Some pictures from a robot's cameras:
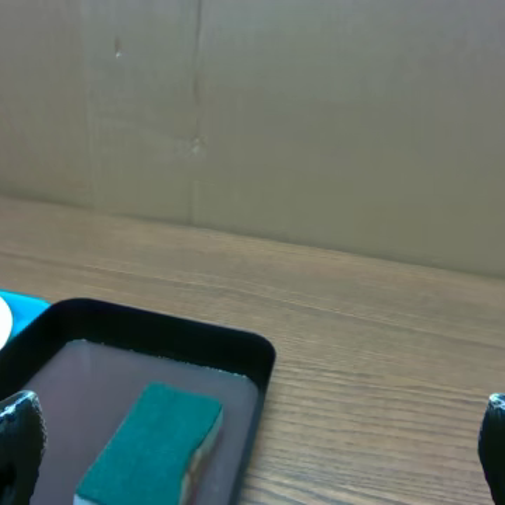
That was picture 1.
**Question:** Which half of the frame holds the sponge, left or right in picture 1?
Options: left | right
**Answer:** left

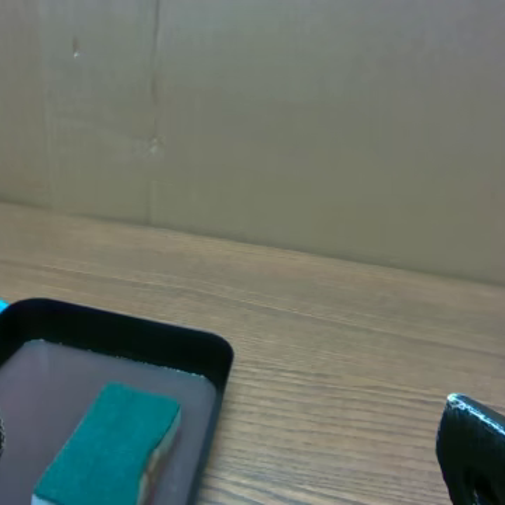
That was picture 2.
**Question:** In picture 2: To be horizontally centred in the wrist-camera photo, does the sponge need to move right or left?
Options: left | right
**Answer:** right

